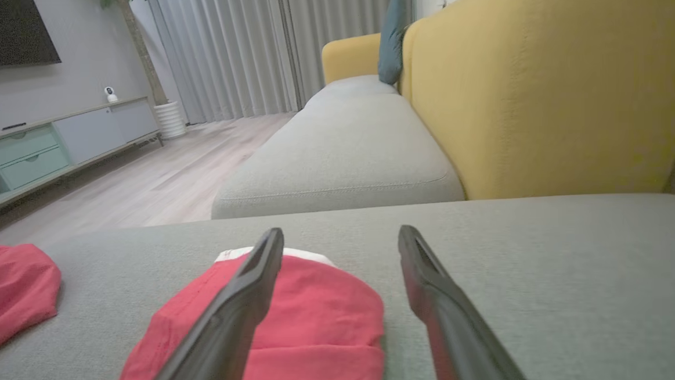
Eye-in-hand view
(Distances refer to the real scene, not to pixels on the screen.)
Operator: Tell me the distance between the spot at (98,351) and the spot at (100,108). Roughly is fine. Write numbers in words.
Robot: two hundred seventy-five centimetres
Operator: Tell me the distance between the spot at (303,376) and the spot at (283,316). Roughly is fine. Write numbers in words.
Robot: four centimetres
Operator: Tell me the distance between the spot at (625,274) and the spot at (242,6). Roughly is fine. Write numbers in words.
Robot: four hundred one centimetres
Operator: which is deeper the spot at (47,327) or the spot at (98,351)
Robot: the spot at (47,327)
Operator: From the camera's point of view, which is nearer: the spot at (625,274) or the spot at (283,316)?
Robot: the spot at (283,316)
Operator: How far back from the lens is the spot at (100,108)? Roughly is fine. Write numbers in words.
Robot: two hundred twenty-seven centimetres
